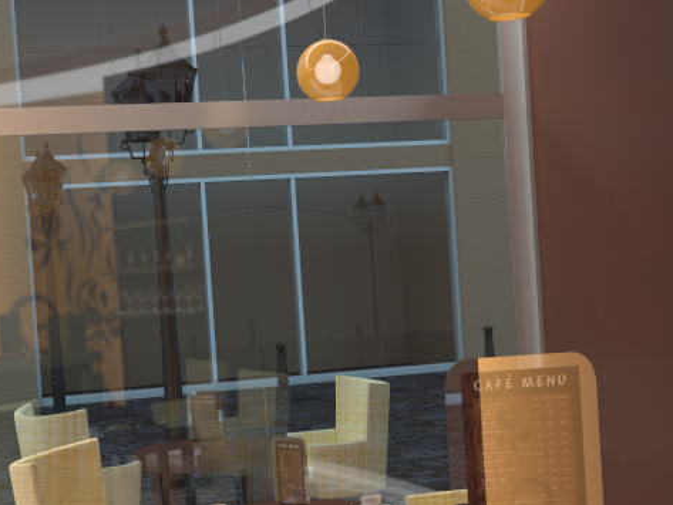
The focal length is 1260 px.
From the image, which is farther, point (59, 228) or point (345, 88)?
point (59, 228)

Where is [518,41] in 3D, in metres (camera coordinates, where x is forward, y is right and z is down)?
(7.47, 1.03, -1.20)

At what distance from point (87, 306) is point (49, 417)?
0.62 m

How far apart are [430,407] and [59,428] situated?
6.96 feet

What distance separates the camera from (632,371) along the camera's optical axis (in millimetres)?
6581

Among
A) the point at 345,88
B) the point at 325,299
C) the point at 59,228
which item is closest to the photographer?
the point at 345,88

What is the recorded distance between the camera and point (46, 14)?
6579 mm

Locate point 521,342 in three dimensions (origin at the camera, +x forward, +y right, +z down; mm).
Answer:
(7445, 1065, 523)

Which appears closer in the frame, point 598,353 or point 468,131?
point 598,353

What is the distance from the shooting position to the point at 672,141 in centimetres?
617

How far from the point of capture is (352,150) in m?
7.14

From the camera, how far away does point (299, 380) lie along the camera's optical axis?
6.98 meters

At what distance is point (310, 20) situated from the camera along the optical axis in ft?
23.2

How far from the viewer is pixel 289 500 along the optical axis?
5163 millimetres

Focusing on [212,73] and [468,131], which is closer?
[212,73]

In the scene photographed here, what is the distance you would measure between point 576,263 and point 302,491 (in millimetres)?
2572

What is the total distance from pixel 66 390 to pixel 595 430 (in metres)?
4.74

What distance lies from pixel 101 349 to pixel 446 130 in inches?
91.9

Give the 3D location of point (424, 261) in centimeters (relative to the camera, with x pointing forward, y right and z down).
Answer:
(727, 50, 5)

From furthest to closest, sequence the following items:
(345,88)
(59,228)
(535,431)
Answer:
(59,228)
(345,88)
(535,431)

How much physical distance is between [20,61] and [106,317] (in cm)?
141

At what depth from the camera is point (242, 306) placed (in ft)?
22.6

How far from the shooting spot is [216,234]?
6855 mm
